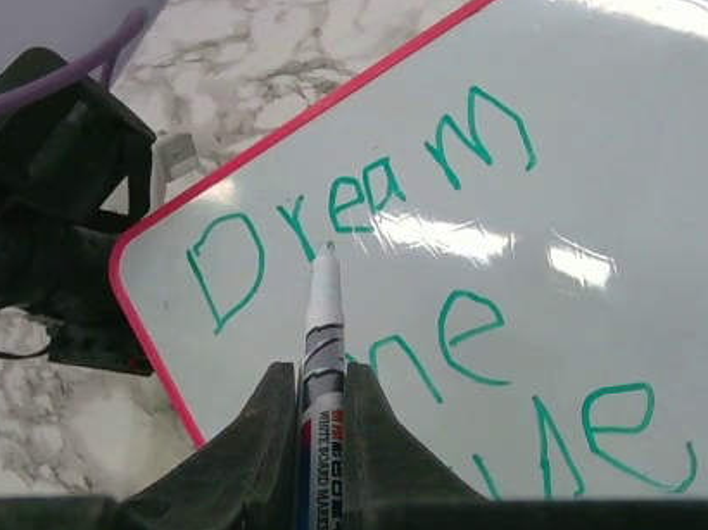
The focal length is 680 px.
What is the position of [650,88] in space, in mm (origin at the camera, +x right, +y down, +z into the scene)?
(135, -80, 310)

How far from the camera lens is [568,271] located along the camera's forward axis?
0.32m

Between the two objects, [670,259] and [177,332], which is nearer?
[670,259]

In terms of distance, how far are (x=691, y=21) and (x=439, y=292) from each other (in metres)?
0.17

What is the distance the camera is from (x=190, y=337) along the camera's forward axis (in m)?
0.36

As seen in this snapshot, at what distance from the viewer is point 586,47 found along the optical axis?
31.6 centimetres

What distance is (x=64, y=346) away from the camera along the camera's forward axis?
425 mm

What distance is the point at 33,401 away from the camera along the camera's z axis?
59.0 cm

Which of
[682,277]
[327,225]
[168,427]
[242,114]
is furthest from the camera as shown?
[242,114]

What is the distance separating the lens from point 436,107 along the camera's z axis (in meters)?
0.33

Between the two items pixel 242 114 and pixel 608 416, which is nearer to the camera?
pixel 608 416

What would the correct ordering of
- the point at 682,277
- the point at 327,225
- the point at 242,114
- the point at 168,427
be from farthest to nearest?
the point at 242,114
the point at 168,427
the point at 327,225
the point at 682,277

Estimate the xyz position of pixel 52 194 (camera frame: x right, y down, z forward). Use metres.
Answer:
(-0.146, -0.034, 0.329)

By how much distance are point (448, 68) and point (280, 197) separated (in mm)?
104

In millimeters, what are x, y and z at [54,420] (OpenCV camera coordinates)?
(-255, 132, 569)

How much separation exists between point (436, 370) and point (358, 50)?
0.38 metres

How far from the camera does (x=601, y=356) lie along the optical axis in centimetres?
31.1

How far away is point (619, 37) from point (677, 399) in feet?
0.55

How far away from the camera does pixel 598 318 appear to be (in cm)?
31.2

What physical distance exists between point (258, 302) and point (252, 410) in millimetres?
234

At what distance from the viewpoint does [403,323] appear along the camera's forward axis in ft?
1.07

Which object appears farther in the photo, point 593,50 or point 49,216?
point 49,216

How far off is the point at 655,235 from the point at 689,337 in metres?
0.05
